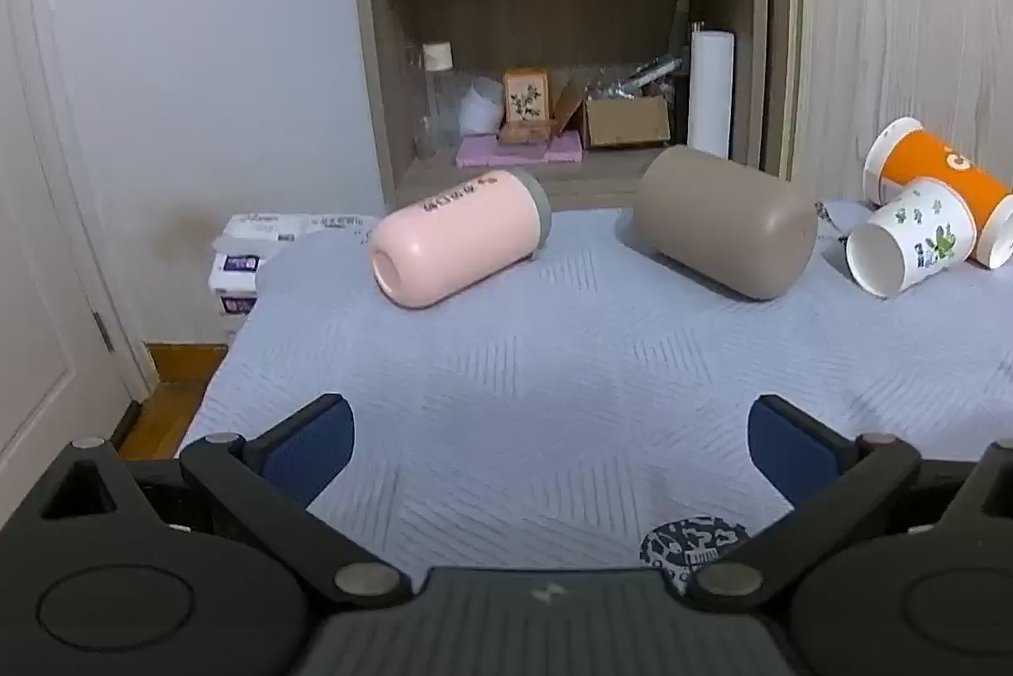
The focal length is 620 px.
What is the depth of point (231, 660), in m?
0.042
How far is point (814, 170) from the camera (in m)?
0.688
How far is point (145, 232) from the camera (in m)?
1.170
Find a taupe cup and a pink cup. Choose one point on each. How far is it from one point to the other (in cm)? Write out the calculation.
Taupe cup: pixel (728, 222), depth ≈ 34.9 cm
Pink cup: pixel (459, 248), depth ≈ 36.4 cm
Offset across the image ≈ 15.8 cm
Depth offset = 36.4 - 34.9 = 1.5 cm
Total distance = √(offset across the image² + depth offset²) = √(15.8² + 1.5²) = 15.9 cm
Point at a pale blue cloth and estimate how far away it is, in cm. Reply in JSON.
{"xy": [579, 391], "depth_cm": 30.3}
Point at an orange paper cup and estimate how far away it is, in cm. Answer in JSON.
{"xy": [967, 179], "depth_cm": 38.7}
